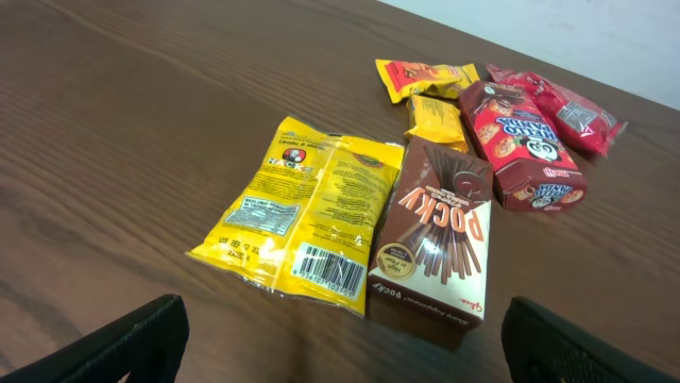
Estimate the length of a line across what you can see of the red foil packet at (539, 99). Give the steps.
Physical size ≈ 15.6 cm
Endpoints: (486, 67), (612, 143)
Size in the image = sqrt((612 - 486)^2 + (143 - 67)^2) = 147 px
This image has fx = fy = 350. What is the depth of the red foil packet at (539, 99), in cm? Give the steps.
Depth = focal length * physical size / size in the image = 350 * 15.6 / 147 = 37.1 cm
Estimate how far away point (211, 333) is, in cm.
20.0
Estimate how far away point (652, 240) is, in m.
0.310
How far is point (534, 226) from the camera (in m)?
0.298
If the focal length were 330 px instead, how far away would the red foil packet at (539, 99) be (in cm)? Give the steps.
Depth = focal length * physical size / size in the image = 330 * 15.6 / 147 = 35.0 cm
